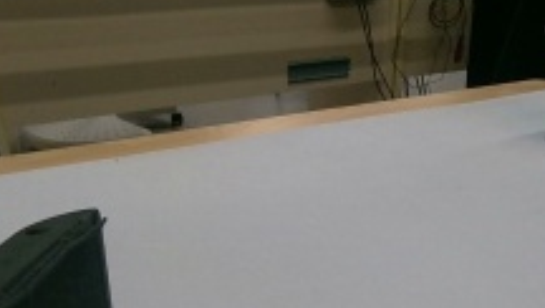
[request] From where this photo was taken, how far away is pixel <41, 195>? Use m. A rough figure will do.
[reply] About 0.39 meters.
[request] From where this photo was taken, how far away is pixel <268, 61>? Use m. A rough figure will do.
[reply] About 1.62 meters.
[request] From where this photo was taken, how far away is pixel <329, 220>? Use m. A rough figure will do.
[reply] About 0.35 meters.
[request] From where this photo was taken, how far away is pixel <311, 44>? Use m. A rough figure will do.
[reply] About 1.65 meters.
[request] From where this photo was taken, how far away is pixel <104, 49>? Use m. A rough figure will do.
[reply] About 1.43 meters.
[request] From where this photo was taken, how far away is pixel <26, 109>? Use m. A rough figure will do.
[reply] About 1.41 meters.
